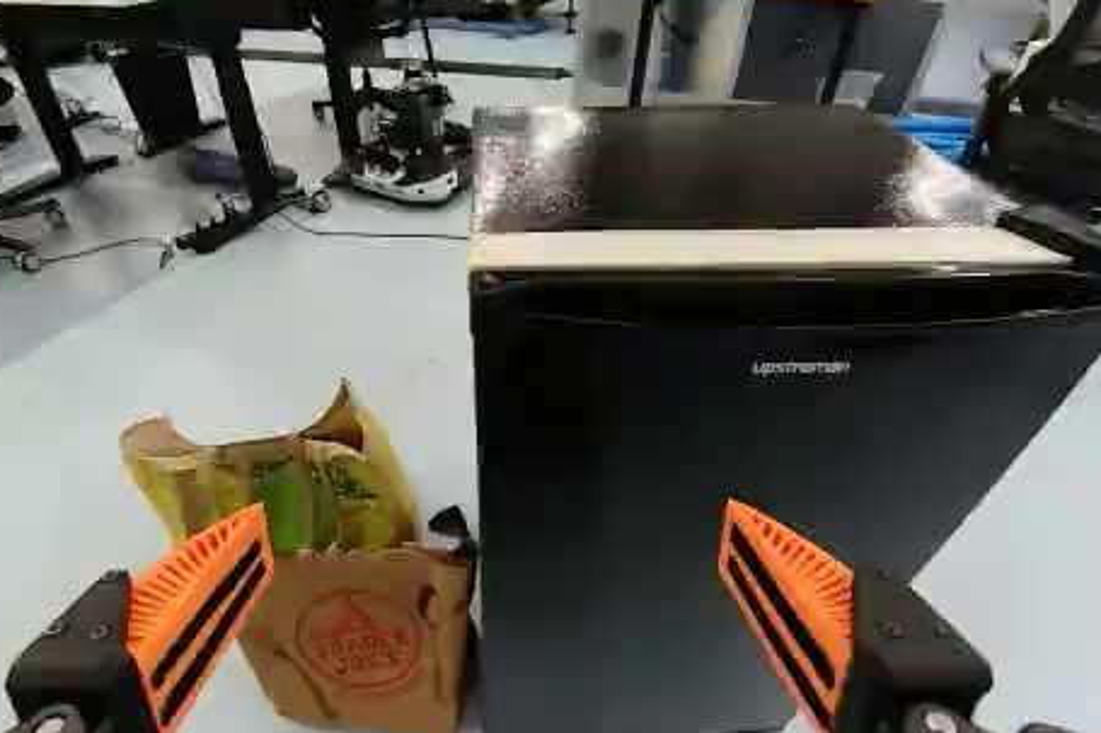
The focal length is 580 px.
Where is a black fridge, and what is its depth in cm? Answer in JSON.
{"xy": [765, 306], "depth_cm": 37.7}
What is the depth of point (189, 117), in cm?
300.7
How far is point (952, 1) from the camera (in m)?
2.39
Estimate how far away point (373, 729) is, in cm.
86.9
